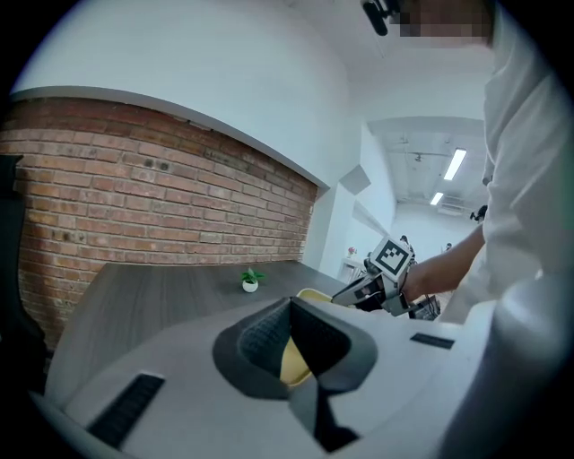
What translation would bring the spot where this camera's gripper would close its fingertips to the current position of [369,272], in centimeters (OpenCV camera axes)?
(17.5, 3.8, 15.8)

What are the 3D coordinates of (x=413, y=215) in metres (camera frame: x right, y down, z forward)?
(4.484, -0.551, 3.772)

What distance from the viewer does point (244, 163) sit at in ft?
2.263

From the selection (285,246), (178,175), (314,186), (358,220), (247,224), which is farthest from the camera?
(358,220)

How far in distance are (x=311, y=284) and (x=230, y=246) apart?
504 mm

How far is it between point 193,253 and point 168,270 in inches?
5.84

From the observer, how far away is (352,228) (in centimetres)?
191.3

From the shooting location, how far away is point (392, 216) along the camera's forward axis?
12.827 feet

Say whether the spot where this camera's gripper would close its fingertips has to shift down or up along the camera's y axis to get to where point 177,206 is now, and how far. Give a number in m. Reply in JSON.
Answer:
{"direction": "up", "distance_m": 0.165}

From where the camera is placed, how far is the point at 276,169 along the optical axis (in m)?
0.840

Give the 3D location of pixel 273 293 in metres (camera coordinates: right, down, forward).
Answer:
(-0.060, 0.271, 0.552)

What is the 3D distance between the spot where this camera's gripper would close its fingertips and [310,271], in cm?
87.9

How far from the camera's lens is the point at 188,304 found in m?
0.343

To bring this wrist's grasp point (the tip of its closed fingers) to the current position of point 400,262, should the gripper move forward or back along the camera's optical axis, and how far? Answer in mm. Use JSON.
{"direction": "forward", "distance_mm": 100}

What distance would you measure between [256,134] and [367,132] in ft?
3.424

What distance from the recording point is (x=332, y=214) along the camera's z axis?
1048 mm

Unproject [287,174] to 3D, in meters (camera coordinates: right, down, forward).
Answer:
(0.003, -0.400, 0.908)

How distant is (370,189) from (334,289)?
1.721 m

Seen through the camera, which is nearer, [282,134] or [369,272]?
[369,272]

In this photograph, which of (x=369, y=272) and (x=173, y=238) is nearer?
(x=369, y=272)

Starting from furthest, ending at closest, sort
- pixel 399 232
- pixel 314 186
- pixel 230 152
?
1. pixel 399 232
2. pixel 314 186
3. pixel 230 152

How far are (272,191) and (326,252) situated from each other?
65.9 cm

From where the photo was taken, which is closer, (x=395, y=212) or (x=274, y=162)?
(x=274, y=162)

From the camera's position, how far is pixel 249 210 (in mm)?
774

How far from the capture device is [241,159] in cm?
67.1

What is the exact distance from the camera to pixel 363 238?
8.033 ft

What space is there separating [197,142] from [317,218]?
97.8 centimetres
